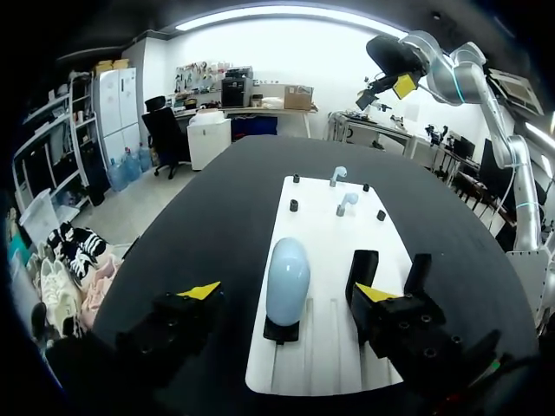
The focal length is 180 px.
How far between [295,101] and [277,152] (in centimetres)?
202.7

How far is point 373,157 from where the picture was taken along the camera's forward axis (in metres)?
0.507

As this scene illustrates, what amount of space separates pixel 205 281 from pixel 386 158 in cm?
60.7

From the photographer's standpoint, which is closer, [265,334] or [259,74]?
[265,334]

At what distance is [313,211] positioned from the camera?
9.21 inches

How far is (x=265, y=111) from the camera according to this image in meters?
2.075

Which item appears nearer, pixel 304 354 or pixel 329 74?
pixel 304 354

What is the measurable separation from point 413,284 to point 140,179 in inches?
118.37

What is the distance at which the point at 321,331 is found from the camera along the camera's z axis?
11.5 cm

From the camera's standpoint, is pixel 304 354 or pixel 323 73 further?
pixel 323 73

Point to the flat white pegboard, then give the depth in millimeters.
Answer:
(323,225), 212 millimeters

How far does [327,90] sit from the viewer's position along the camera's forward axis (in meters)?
2.282

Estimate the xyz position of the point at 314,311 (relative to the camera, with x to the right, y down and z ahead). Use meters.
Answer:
(0.019, 0.072, 0.128)

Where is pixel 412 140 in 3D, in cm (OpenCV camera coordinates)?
(186.3, -118.5, 215.3)

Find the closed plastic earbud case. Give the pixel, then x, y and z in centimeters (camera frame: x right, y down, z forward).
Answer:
(288,279), at (-0.1, 3.2, 9.2)

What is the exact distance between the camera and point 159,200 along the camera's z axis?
62.55 inches

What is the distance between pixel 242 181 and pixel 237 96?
247.5cm

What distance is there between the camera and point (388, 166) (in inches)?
17.91

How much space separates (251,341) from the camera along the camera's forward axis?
0.367 feet
